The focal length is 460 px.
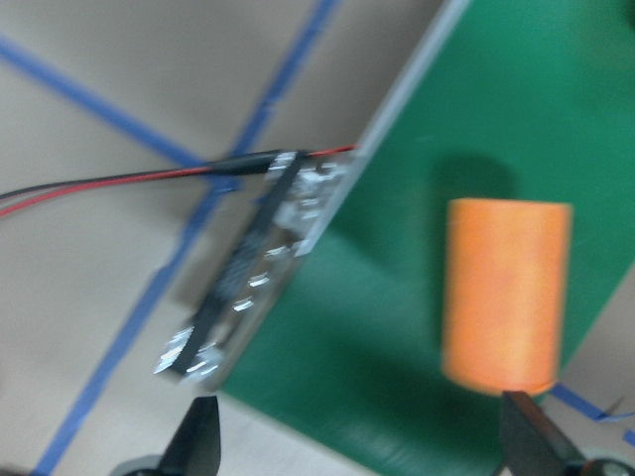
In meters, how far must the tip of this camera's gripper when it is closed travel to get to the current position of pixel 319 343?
0.064

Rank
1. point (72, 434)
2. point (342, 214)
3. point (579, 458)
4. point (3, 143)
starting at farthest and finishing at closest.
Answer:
point (72, 434) > point (3, 143) > point (342, 214) > point (579, 458)

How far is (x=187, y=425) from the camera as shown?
0.126 m

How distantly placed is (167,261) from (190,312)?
3.6 cm

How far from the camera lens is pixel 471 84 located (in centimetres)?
21.8

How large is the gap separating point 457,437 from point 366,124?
0.623ft

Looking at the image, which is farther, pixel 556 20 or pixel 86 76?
pixel 86 76

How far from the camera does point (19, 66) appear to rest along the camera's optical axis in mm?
255

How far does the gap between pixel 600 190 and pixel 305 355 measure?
6.71 inches

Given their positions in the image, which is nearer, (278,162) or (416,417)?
(416,417)

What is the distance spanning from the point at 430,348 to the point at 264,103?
172 mm

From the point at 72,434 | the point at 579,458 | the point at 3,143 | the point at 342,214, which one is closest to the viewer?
the point at 579,458

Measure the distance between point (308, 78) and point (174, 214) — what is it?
117mm

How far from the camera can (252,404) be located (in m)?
0.225

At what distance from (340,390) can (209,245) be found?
121 mm

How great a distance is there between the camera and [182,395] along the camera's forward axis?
11.60 inches

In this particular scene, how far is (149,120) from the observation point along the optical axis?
0.271 m

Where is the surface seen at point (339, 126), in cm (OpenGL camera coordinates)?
(1.2, 7.2, -29.2)

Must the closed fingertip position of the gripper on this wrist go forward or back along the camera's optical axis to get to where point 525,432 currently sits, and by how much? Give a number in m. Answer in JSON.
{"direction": "back", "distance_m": 0.034}

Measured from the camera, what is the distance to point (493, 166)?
0.729ft

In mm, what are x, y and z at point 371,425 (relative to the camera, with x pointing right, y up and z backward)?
(26, -94, -231)

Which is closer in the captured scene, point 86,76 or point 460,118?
point 460,118

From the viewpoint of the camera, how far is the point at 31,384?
0.277 m

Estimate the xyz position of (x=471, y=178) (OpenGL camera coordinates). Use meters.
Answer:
(0.073, 0.030, -0.221)

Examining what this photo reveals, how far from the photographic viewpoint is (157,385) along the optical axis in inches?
11.45

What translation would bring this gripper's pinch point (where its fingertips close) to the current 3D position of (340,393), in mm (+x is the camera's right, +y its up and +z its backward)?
(-2, -18, -67)

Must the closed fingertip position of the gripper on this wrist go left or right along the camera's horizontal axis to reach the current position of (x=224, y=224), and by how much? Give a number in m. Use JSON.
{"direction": "left", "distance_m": 0.072}
